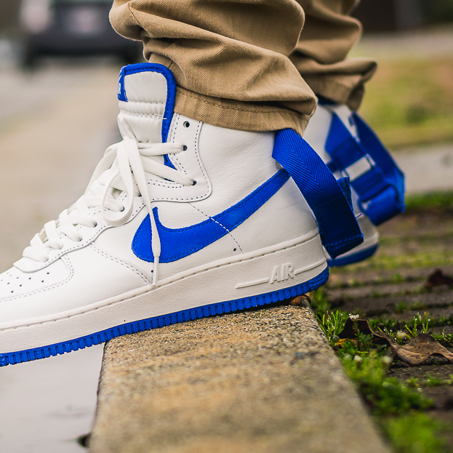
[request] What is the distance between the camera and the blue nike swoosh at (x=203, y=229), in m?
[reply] Looks like 0.781 m.
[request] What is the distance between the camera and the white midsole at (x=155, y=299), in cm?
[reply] Approximately 78.0 cm.
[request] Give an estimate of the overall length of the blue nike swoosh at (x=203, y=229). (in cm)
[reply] Around 12.8 cm long.
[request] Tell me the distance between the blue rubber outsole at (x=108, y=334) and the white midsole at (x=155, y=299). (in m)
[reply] roughly 0.044 m
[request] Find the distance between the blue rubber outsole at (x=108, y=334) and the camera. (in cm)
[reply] It's 78.5 cm away.
